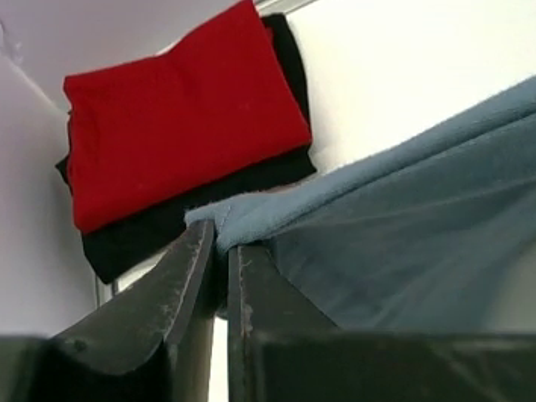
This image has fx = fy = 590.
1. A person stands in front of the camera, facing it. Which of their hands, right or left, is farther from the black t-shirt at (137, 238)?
left
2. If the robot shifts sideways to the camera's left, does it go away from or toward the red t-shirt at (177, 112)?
toward
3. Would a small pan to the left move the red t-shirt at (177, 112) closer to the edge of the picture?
no
